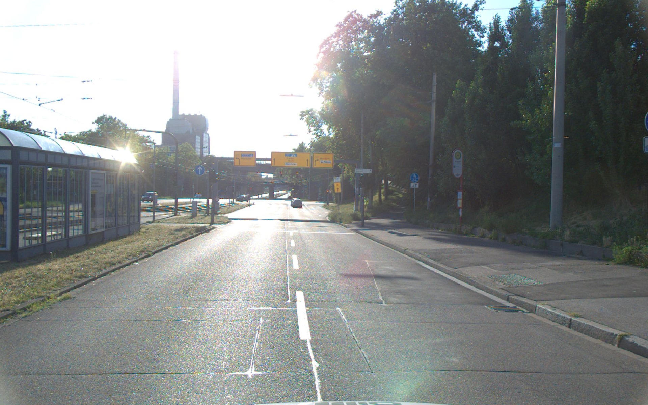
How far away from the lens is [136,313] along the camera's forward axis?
23.8 feet

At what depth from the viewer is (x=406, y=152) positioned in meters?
39.4

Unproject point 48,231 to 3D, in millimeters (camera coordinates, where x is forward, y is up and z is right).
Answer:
(13809, -767, -7123)

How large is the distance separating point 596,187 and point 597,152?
1175 mm

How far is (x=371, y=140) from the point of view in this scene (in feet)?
217

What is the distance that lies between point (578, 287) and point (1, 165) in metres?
12.2

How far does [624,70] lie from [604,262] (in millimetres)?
6871

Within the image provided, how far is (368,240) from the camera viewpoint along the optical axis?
2198 centimetres

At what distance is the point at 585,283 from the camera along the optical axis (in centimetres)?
935

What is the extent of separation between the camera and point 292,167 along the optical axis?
62.0 m

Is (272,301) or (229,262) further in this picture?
(229,262)

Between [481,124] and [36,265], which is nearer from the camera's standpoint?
[36,265]

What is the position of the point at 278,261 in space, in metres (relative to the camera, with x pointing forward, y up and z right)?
(13.34, -1.45, -1.25)

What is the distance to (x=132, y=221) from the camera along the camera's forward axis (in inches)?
859

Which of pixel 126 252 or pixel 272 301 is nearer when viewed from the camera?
pixel 272 301

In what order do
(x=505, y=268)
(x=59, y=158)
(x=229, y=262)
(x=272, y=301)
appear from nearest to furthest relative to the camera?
(x=272, y=301), (x=505, y=268), (x=229, y=262), (x=59, y=158)

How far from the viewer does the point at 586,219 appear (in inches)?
671

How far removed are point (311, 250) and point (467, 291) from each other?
25.2ft

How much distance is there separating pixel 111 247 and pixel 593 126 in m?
14.5

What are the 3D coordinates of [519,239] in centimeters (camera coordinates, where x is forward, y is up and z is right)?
(1728, -120, 605)

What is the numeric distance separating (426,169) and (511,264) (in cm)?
3097

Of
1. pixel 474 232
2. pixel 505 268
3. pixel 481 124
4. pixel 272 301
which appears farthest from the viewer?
pixel 481 124

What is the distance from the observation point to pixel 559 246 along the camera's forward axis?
582 inches
